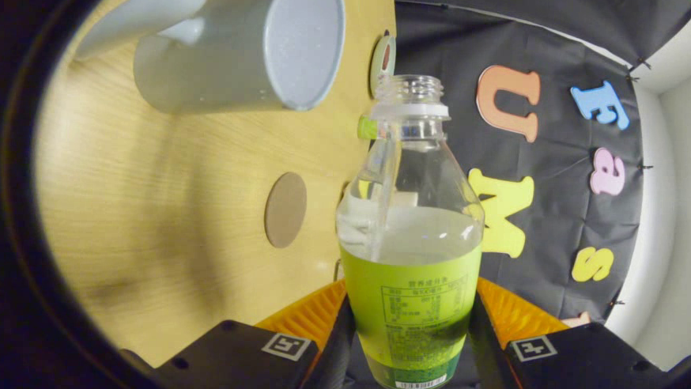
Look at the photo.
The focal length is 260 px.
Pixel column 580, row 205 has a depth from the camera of 27.0 inches.
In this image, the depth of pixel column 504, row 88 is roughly 28.4 inches.
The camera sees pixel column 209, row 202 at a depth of 6.9 inches.
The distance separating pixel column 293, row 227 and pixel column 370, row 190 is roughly 9.8 inches.
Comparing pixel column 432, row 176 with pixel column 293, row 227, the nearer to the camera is pixel column 432, row 176.
